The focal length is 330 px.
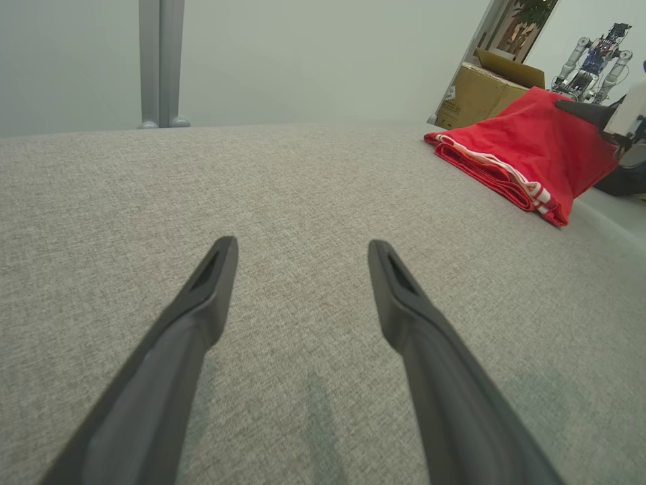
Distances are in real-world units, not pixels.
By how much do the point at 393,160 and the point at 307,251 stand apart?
18.6 centimetres

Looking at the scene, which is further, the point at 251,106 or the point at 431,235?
the point at 251,106

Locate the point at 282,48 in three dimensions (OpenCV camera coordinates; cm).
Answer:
(-7.0, -33.7, 55.0)

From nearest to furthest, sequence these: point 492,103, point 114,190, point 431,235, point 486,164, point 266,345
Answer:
point 266,345, point 114,190, point 431,235, point 486,164, point 492,103

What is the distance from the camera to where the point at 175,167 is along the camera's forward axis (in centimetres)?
20.7

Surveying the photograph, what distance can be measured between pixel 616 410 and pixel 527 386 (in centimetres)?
5.8

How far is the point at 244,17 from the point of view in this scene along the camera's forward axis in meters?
0.473

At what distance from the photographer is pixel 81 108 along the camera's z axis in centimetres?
40.7

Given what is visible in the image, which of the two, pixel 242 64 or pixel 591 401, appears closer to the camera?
pixel 591 401

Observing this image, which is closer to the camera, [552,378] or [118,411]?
[118,411]

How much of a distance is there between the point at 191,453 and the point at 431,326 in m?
0.082

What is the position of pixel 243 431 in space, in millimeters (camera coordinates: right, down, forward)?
(-26, 63, 107)

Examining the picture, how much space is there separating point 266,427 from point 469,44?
3.604ft

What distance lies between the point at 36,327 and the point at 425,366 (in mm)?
129

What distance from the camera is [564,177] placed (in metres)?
0.369

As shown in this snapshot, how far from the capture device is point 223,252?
10.0 cm

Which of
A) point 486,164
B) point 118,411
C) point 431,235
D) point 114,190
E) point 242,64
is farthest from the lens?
point 242,64

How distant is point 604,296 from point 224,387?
0.291m

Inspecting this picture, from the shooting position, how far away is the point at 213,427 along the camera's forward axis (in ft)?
0.345

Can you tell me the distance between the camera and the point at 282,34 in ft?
1.746

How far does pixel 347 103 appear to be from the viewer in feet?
2.441

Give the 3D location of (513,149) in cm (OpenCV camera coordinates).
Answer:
(21.9, -10.7, 39.0)

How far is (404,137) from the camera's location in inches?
16.02
